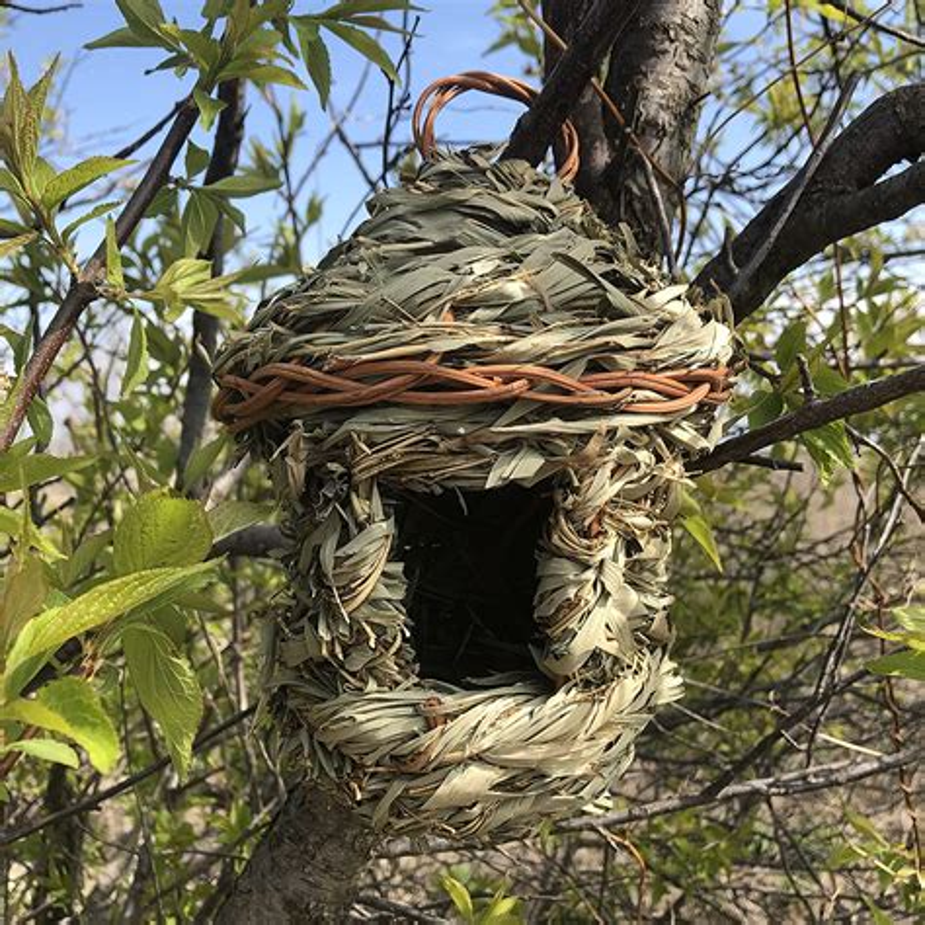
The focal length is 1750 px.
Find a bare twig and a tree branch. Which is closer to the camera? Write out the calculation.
Bare twig: at (217, 256), depth ~ 86.0 cm
Tree branch: at (707, 797), depth ~ 71.3 cm
Depths: 71.3 < 86.0
Closer: tree branch
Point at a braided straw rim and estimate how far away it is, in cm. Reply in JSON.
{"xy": [455, 389], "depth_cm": 51.8}
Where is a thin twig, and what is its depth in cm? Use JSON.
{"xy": [795, 190], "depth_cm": 62.7}
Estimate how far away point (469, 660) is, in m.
0.652
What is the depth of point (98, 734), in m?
0.420
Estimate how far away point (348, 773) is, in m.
0.553
